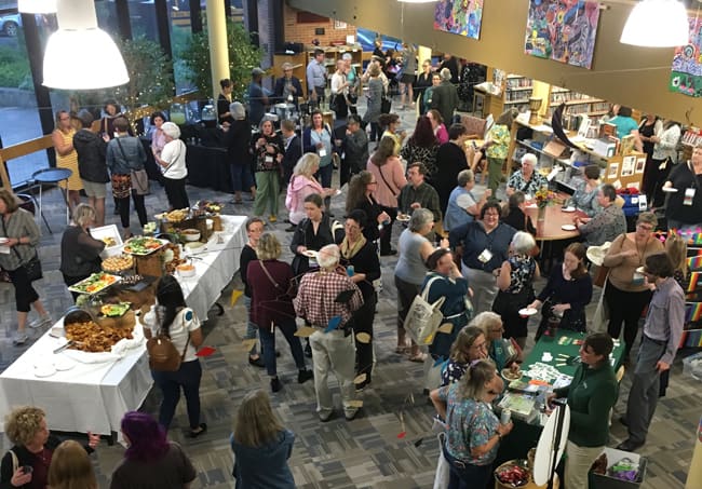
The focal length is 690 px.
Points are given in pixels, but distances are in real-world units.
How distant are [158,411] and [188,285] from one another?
1156 millimetres

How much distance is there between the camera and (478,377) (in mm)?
3551

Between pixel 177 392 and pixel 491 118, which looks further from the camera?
pixel 491 118

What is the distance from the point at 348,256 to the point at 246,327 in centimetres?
160

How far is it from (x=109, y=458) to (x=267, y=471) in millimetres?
1951

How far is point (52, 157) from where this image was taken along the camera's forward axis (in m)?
10.7

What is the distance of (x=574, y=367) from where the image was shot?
461 centimetres

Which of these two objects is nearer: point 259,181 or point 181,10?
point 259,181

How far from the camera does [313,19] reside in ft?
55.9

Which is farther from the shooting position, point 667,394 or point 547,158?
point 547,158

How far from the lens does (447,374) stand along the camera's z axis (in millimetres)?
4113

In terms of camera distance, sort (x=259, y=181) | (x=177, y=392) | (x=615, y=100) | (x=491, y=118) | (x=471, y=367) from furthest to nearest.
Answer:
(x=491, y=118) > (x=259, y=181) > (x=615, y=100) > (x=177, y=392) > (x=471, y=367)

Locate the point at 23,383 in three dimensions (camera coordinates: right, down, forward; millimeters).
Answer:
(-2282, 970, 4777)

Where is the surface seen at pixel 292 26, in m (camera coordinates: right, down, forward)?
(-1.45, -5.38, 16.92)

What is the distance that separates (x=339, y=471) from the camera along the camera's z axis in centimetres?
479

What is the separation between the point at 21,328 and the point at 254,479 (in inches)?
151

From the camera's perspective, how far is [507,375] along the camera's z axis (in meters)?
4.50

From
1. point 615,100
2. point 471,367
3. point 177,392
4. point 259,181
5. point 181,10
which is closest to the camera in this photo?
point 471,367

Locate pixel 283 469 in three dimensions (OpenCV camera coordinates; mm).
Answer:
(-351, 1168, 3568)

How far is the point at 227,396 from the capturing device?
18.3 feet

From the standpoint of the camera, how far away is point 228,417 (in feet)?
17.5

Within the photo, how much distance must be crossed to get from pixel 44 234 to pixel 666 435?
7.48 m

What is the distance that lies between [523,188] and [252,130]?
4545 millimetres
